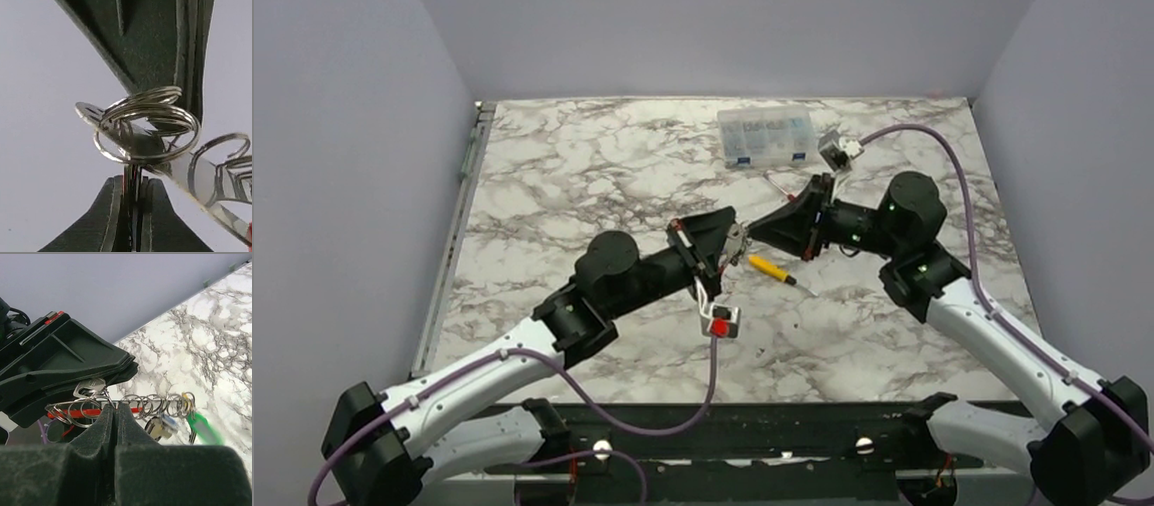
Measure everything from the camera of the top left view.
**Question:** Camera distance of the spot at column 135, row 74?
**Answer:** 135mm

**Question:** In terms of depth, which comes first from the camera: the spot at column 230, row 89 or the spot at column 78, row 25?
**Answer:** the spot at column 78, row 25

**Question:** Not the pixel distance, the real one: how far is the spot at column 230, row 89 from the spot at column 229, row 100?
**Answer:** 22mm

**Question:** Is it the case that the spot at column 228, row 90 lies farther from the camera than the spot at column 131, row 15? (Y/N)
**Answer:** Y

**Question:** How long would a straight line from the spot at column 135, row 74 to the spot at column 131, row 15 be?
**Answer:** 20mm

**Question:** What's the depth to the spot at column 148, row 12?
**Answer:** 132mm

